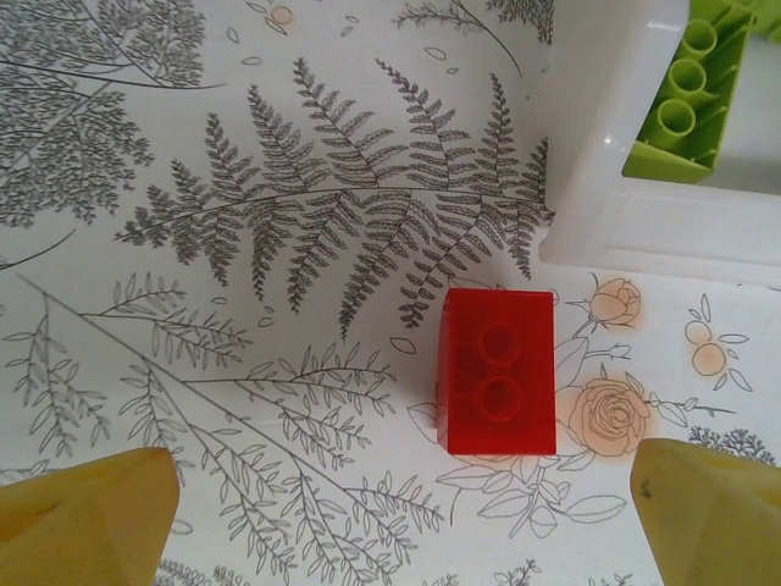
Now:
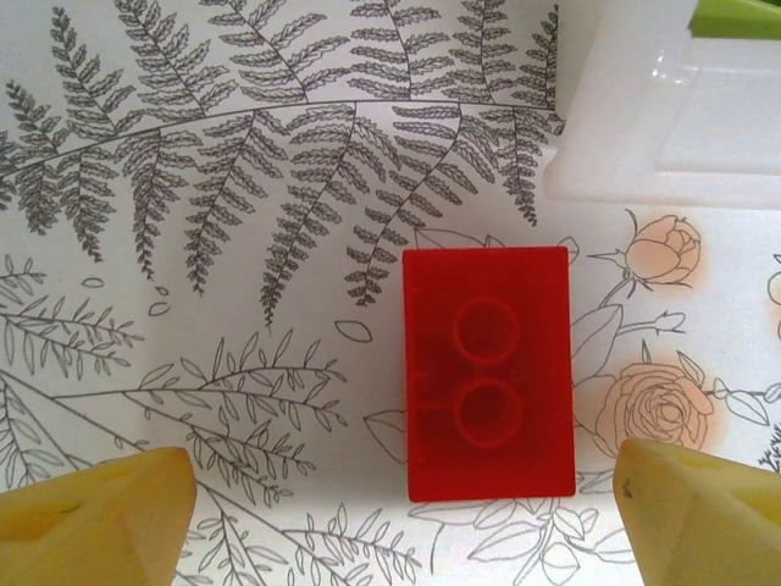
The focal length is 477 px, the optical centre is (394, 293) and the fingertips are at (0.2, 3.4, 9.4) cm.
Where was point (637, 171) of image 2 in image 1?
[597, 249]
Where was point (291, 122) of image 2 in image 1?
[366, 199]
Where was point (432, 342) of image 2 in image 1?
[464, 350]
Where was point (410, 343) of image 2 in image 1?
[451, 349]
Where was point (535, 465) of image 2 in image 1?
[529, 435]
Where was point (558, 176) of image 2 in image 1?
[548, 247]
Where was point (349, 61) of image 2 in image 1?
[408, 162]
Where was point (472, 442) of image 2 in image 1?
[489, 417]
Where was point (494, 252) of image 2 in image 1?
[507, 293]
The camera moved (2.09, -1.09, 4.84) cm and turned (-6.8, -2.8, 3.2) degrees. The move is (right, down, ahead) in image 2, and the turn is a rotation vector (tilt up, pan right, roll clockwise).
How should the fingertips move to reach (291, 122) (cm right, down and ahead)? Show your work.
In image 1: (366, 199)
Lens distortion: small
Corrected for the turn = (366, 199) rotated by (6.8, 2.8, -3.2) degrees = (382, 140)
Parallax in x = 382 - 291 = 91 px
Pixels from centre = 382 - 394 = -12 px
Depth = (focal length * move right - pixels from centre * move ahead) / parallax = (477 * 2.09 - (-12) * 4.84) / 91 = (996.93 - (-58.08)) / 91 = 1055.01 / 91 = 11.6 cm
Right of the camera = (x - centre x) * depth / focal length = (291 - 394) * 11.6 / 477 = -2.5 cm
Down from the camera = (y - centre y) * depth / focal length = (122 - 293) * 11.6 / 477 = -4.2 cm
From the fingertips = (right, down, depth) - fingertips = (-2.5, -4.2, 11.6) - (0.2, 3.4, 9.4) = (-2.7, -7.6, 2.2) cm
Between the fingers? no
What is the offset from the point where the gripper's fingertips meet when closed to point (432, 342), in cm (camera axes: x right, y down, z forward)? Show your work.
In image 1: (464, 350)
Lens distortion: small
Corrected for the turn = (464, 350) rotated by (6.8, 2.8, -3.2) degrees = (489, 289)
Parallax in x = 489 - 432 = 57 px
Pixels from centre = 489 - 394 = 95 px
Depth = (focal length * move right - pixels from centre * move ahead) / parallax = (477 * 2.09 - 95 * 4.84) / 57 = (996.93 - 459.8) / 57 = 537.13 / 57 = 9.4 cm
Right of the camera = (x - centre x) * depth / focal length = (432 - 394) * 9.4 / 477 = 0.7 cm
Down from the camera = (y - centre y) * depth / focal length = (342 - 293) * 9.4 / 477 = 1.0 cm
From the fingertips = (right, down, depth) - fingertips = (0.7, 1.0, 9.4) - (0.2, 3.4, 9.4) = (0.5, -2.4, 0.0) cm
Between the fingers? no
